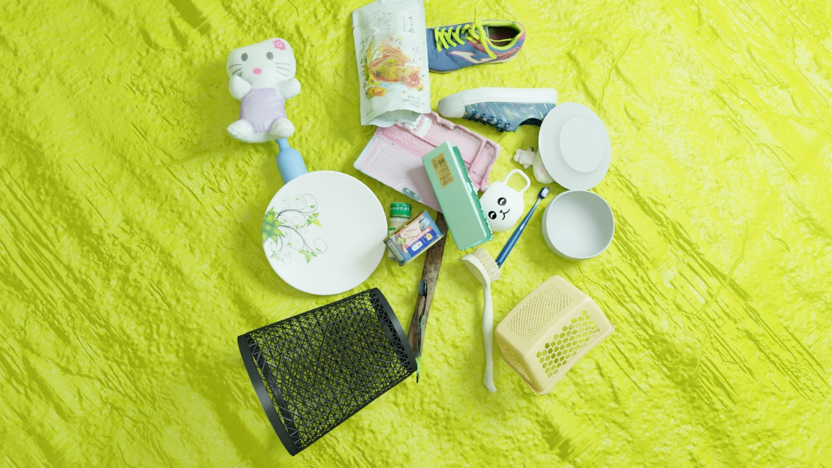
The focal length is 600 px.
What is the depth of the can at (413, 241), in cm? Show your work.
Edges: (391, 253), (435, 223)
Physical size parallel to the image plane ≈ 9.8 cm
Size in pixels = √((435 - 391)² + (253 - 223)²) = 53 px
Depth = focal length × physical size / size in pixels = 600 × 9.8 / 53 = 110.9 cm
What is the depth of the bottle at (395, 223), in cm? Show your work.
Edges: (401, 202), (396, 260)
Physical size parallel to the image plane ≈ 11.0 cm
Size in pixels = √((401 - 396)² + (260 - 202)²) = 58 px
Depth = focal length × physical size / size in pixels = 600 × 11.0 / 58 = 113.8 cm
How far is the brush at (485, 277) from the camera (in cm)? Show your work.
Edges: (470, 254), (495, 392)
Physical size parallel to the image plane ≈ 26.2 cm
Size in pixels = √((495 - 470)² + (392 - 254)²) = 140 px
Depth = focal length × physical size / size in pixels = 600 × 26.2 / 140 = 112.3 cm
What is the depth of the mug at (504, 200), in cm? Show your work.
Edges: (484, 214), (530, 183)
Physical size parallel to the image plane ≈ 10.4 cm
Size in pixels = √((530 - 484)² + (214 - 183)²) = 55 px
Depth = focal length × physical size / size in pixels = 600 × 10.4 / 55 = 113.5 cm
